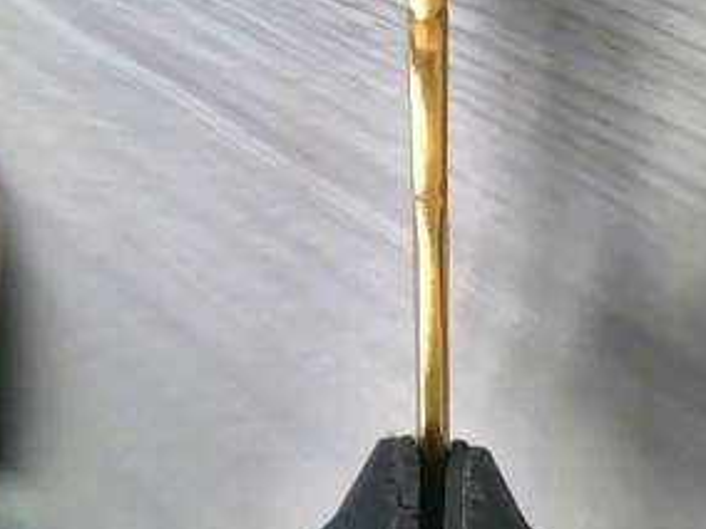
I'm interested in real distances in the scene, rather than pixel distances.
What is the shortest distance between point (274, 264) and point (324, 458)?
0.045m

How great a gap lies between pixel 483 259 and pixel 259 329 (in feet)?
0.242

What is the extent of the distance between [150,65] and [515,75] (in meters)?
0.103

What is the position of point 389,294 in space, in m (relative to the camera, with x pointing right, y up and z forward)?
(0.007, -0.006, 0.184)

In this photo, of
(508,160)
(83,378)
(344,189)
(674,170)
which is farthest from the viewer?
(83,378)

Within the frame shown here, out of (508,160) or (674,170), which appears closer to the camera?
(674,170)

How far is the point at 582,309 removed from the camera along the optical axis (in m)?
0.150

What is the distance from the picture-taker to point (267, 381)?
8.93 inches

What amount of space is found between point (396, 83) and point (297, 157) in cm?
3.4

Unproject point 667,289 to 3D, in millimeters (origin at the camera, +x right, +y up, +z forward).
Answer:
(45, -4, 137)

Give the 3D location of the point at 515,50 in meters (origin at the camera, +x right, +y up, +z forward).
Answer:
(0.024, 0.032, 0.146)

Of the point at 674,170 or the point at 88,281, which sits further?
the point at 88,281

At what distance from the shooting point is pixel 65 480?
34.6 centimetres

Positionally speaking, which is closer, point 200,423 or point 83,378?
point 200,423

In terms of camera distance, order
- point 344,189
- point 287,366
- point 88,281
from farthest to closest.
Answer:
1. point 88,281
2. point 287,366
3. point 344,189

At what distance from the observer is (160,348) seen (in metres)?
0.261

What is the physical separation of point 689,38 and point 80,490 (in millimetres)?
276

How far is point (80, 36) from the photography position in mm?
241

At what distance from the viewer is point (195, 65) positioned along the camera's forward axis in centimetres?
21.0

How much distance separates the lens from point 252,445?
0.791 feet

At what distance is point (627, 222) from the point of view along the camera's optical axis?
0.456 ft

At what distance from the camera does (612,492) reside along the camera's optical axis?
15.6 cm

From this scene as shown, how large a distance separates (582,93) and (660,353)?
4.0 centimetres
